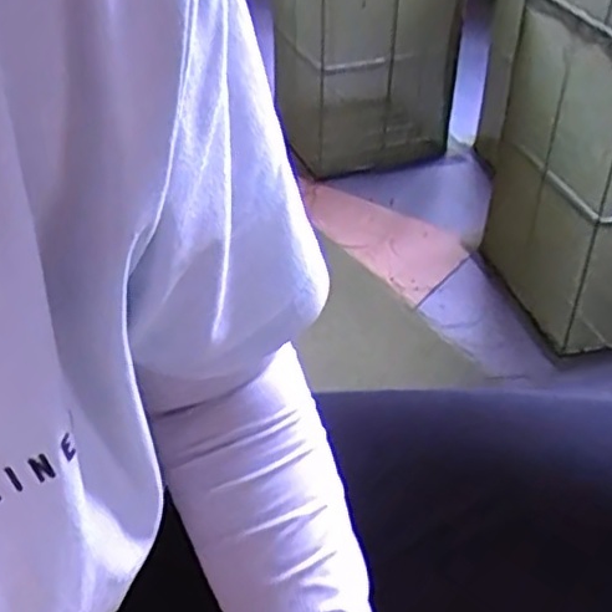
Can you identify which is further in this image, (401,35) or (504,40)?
(401,35)

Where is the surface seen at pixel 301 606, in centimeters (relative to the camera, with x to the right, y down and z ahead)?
(-0.2, 12.9, 34.4)

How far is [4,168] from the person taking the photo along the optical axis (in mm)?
204

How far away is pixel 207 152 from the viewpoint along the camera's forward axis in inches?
9.38

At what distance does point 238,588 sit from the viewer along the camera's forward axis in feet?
1.176

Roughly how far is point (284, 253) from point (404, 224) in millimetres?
1053

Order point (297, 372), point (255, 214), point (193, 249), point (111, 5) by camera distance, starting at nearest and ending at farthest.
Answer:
1. point (111, 5)
2. point (193, 249)
3. point (255, 214)
4. point (297, 372)

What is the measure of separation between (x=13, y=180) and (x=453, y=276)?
109.9 cm

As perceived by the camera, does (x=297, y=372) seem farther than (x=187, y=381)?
Yes

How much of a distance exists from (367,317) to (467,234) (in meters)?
0.251

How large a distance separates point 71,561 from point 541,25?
3.025 ft

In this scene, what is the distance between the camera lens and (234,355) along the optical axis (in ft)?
1.041

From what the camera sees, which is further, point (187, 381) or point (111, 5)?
point (187, 381)

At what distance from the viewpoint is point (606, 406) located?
1.267 ft

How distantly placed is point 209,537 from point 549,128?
0.887 meters

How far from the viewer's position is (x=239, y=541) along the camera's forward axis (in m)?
0.356

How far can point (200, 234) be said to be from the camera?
0.249 metres

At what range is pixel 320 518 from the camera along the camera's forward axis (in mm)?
351

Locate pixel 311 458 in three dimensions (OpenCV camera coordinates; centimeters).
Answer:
(0.2, 7.1, 37.0)

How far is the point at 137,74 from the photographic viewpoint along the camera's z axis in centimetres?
20.1

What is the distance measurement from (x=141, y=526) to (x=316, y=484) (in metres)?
0.081

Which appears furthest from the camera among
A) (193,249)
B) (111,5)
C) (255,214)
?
(255,214)

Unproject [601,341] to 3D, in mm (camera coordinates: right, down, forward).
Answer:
(413, 49, 1139)
